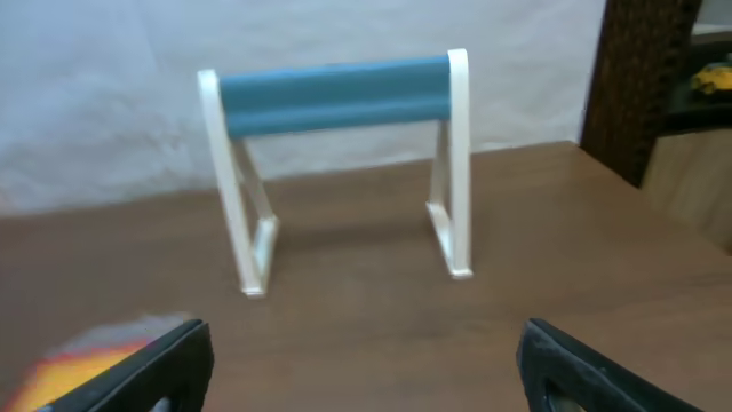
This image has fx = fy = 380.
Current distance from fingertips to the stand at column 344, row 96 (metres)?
~0.350 m
